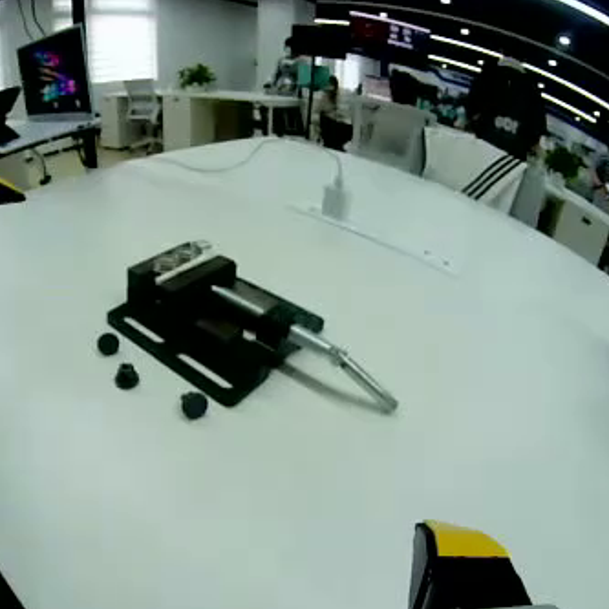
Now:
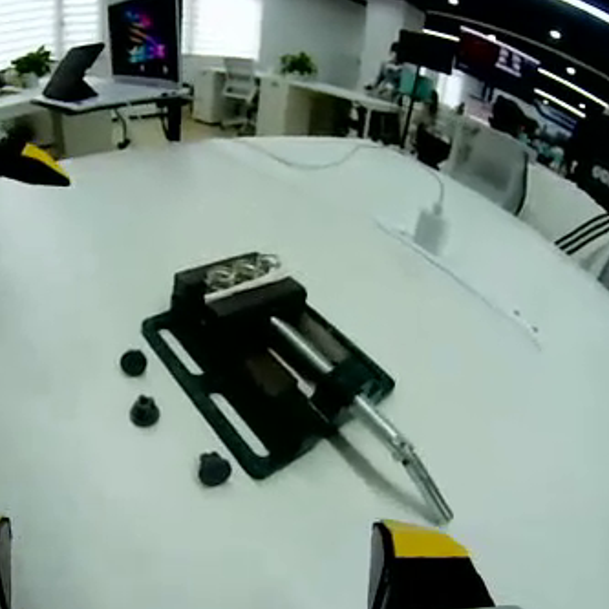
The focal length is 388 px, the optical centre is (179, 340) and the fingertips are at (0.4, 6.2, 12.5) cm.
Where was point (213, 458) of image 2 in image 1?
[191, 395]
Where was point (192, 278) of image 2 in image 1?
[143, 269]
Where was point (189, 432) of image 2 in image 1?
[166, 384]
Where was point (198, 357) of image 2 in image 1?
[158, 331]
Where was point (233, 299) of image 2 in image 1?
[178, 277]
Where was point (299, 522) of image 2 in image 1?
[270, 431]
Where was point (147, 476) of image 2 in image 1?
[140, 422]
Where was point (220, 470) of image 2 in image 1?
[199, 404]
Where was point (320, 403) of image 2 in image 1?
[264, 339]
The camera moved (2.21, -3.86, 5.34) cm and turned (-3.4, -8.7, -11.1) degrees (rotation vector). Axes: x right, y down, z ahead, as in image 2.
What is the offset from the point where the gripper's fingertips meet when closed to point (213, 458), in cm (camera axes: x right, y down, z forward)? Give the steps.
Match in image 1: (191, 395)
Lens distortion: small
With the camera's turn undone = (191, 395) rotated by (3.4, 8.7, 11.1) degrees = (241, 379)
Parallax in y = 379 − 458 = -79 px
Pixels from centre = 379 − 340 = 39 px
Depth = (focal length × move down − pixels from centre × move ahead) / parallax = (388 × (-3.86) − 39 × 5.34) / (-79) = (-1497.68 − 208.26) / (-79) = -1705.94 / (-79) = 21.6 cm
Right of the camera ≈ 2.0 cm
Down from the camera ≈ 6.8 cm
From the fingertips = (right, down, depth) − fingertips = (2.0, 6.8, 21.6) − (0.4, 6.2, 12.5) = (1.6, 0.6, 9.1) cm
Between the fingers? no
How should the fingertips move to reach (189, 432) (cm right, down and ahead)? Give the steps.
Match in image 1: (166, 384)
Lens distortion: small
With the camera's turn undone = (166, 384) rotated by (3.4, 8.7, 11.1) degrees = (219, 363)
Parallax in y = 363 − 432 = -69 px
Pixels from centre = 363 − 340 = 23 px
Depth = (focal length × move down − pixels from centre × move ahead) / parallax = (388 × (-3.86) − 23 × 5.34) / (-69) = (-1497.68 − 122.82) / (-69) = -1620.5 / (-69) = 23.5 cm
Right of the camera = (x − centre x) × depth / focal length = (189 − 179) × 23.5 / 388 = 0.6 cm
Down from the camera = (y − centre y) × depth / focal length = (432 − 340) × 23.5 / 388 = 5.6 cm
From the fingertips = (right, down, depth) − fingertips = (0.6, 5.6, 23.5) − (0.4, 6.2, 12.5) = (0.2, -0.6, 11.0) cm
Between the fingers? no
